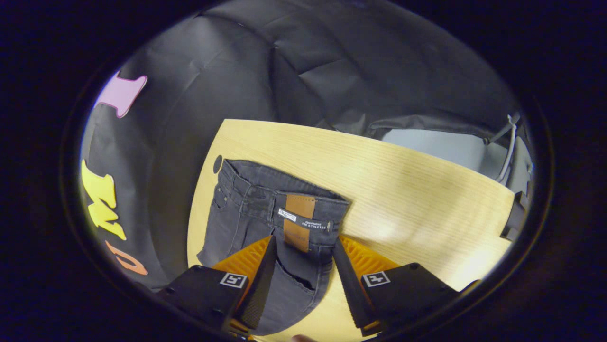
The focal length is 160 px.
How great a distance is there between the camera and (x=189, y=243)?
0.472 m

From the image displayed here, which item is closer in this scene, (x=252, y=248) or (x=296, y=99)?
(x=252, y=248)

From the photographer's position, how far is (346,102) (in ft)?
2.319

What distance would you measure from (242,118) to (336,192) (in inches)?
20.71

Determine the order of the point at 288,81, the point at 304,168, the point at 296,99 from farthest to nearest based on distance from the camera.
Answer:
the point at 296,99 → the point at 288,81 → the point at 304,168

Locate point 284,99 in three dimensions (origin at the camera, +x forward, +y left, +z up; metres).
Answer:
(0.589, 0.089, 0.373)

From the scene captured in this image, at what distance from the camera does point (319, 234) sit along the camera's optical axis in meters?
0.138

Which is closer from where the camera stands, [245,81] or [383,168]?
[383,168]

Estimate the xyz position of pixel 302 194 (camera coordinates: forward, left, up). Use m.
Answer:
(0.168, 0.002, -0.024)

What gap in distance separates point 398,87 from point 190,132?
901 millimetres

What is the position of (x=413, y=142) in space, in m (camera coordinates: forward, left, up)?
(0.703, -0.639, 0.213)

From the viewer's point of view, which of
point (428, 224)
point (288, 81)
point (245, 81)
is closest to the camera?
point (428, 224)

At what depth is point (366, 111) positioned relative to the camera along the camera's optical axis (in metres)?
0.757

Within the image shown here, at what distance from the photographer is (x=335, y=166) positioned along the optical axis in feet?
0.532

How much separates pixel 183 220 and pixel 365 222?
70.0 centimetres

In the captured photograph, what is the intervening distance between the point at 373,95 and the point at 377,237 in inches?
30.59

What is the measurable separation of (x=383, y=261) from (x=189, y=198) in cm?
66.2

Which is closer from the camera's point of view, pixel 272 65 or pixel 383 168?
pixel 383 168

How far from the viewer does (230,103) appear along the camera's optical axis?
1.492 feet

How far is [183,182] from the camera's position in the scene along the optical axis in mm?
445

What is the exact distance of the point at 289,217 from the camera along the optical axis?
6.44 inches

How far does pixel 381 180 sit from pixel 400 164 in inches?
1.01

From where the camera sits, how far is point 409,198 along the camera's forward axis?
11.0cm
